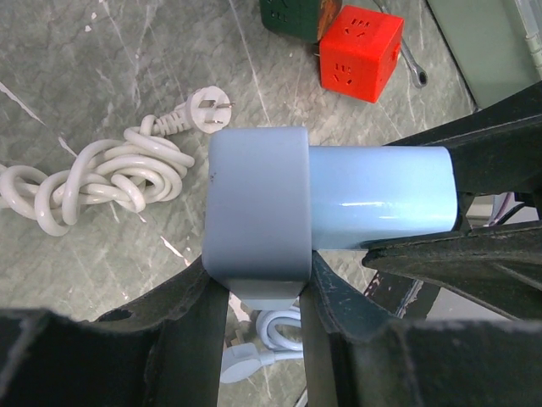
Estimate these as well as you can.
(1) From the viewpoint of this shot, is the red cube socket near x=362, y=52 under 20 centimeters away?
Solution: Nope
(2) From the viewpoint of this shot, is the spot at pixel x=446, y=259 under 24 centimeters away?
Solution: Yep
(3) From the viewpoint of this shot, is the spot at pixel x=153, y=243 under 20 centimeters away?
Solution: Nope
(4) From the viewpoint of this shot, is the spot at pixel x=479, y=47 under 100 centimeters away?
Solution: Yep
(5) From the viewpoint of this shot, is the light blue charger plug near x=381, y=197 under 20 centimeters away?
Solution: Yep
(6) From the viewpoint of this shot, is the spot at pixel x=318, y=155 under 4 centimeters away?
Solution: Nope
